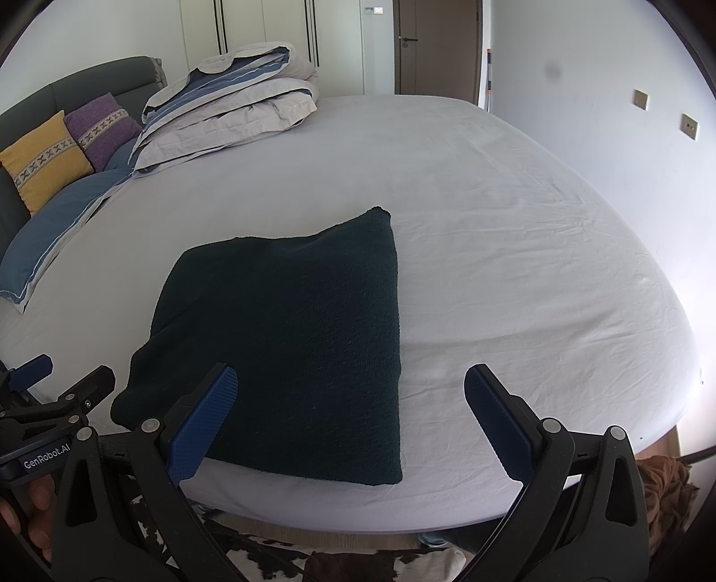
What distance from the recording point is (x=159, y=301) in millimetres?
284

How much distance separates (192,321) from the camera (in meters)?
0.263

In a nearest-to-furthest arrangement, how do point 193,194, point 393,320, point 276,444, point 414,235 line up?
point 276,444 < point 393,320 < point 414,235 < point 193,194

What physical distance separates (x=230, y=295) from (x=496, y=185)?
52.0cm

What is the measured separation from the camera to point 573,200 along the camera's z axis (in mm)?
444

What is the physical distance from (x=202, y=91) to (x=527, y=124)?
2204mm

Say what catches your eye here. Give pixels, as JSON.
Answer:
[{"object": "cowhide rug", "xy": [269, 555]}]

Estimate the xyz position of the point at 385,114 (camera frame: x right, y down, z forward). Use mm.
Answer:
(127, -654, 881)

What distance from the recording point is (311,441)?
189mm

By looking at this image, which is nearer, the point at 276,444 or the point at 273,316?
the point at 276,444

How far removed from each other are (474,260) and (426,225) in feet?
0.307

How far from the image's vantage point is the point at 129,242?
0.421 m

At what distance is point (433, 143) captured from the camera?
2.084ft

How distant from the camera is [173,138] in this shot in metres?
0.712

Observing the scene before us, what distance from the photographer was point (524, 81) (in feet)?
4.670

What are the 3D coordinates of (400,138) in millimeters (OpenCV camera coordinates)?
(134, -410, 666)

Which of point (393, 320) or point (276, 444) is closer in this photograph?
point (276, 444)

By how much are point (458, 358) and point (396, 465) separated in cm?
13.3
